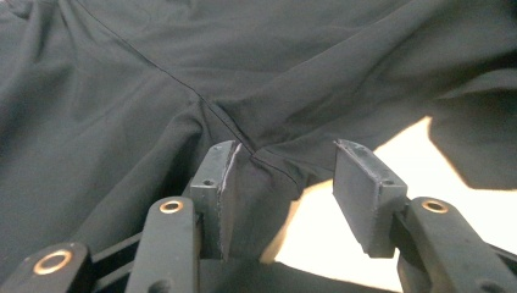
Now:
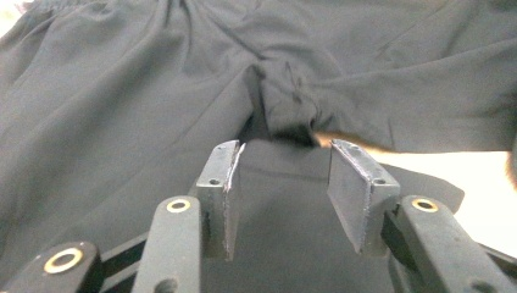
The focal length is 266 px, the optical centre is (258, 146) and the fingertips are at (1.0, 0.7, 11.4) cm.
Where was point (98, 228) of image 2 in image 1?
out of view
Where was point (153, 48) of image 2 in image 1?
[21, 93]
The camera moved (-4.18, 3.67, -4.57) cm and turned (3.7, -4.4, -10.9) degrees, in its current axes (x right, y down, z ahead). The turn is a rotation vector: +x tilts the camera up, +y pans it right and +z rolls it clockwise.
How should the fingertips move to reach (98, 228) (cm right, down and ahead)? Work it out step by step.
Match in image 1: out of view, so can't triangulate
Depth ≈ 14.7 cm
Right of the camera ≈ -9.0 cm
Down from the camera ≈ 4.6 cm
Offset = (right, down, depth) - fingertips = (-9.0, 4.6, 14.7) - (1.0, 0.7, 11.4) = (-10.0, 3.9, 3.3) cm
Between the fingers? no
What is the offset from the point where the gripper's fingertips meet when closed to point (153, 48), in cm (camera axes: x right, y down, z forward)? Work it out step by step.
Match in image 1: (21, 93)
Lens distortion: small
With the camera's turn undone = (21, 93) rotated by (-3.7, 4.4, 10.9) degrees = (70, 75)
Shift in x = 70 - 153 = -83 px
Pixels from centre = 70 - 258 = -188 px
Depth = (focal length · move right - pixels from centre · move ahead) / shift = (266 · (-4.18) - (-188) · (-4.57)) / (-83) = (-1111.88 - 859.16) / (-83) = -1971.04 / (-83) = 23.7 cm
Right of the camera ≈ -9.5 cm
Down from the camera ≈ -8.9 cm
Offset = (right, down, depth) - fingertips = (-9.5, -8.9, 23.7) - (1.0, 0.7, 11.4) = (-10.5, -9.6, 12.3) cm
Between the fingers? no
